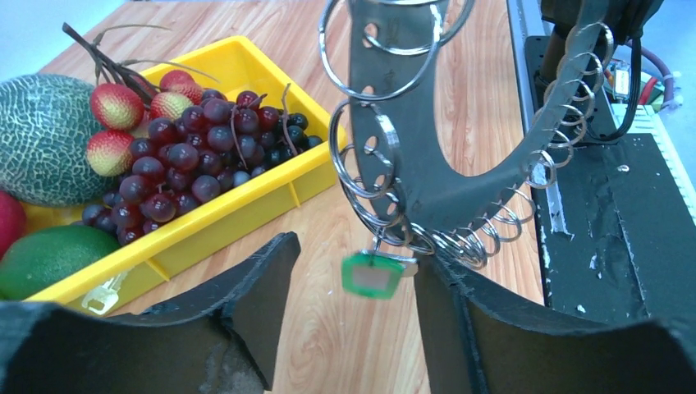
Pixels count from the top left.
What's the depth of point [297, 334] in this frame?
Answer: 264 millimeters
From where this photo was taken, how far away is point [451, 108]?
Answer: 404 millimeters
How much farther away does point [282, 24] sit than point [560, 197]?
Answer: 256 millimeters
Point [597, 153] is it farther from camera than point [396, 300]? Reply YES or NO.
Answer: YES
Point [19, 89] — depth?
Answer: 279 millimeters
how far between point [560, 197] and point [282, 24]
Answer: 485 millimeters
